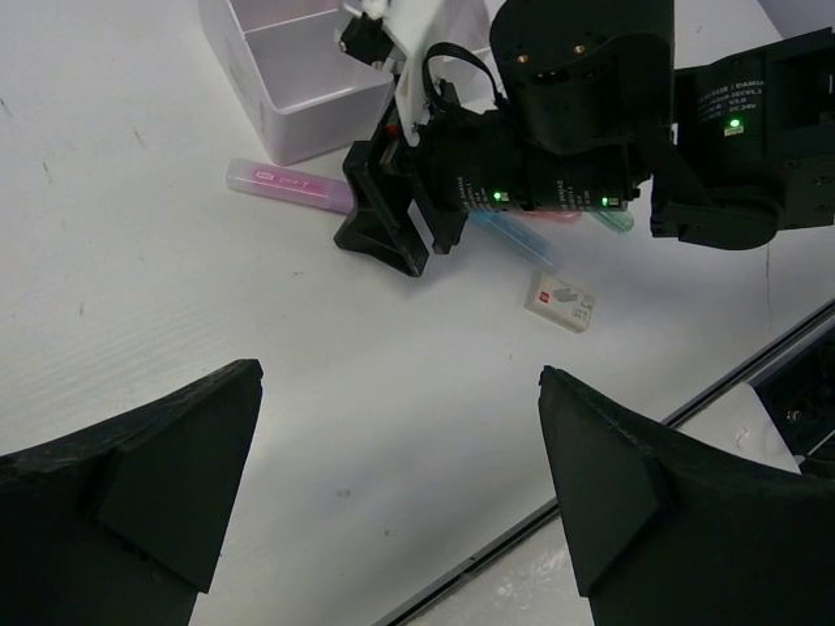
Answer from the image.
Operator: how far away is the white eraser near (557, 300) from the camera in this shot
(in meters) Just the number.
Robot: 0.419
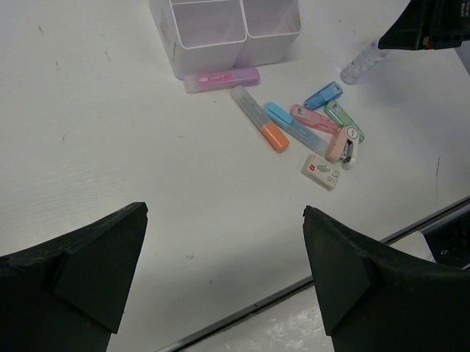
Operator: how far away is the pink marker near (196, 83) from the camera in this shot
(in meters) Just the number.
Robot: 0.411
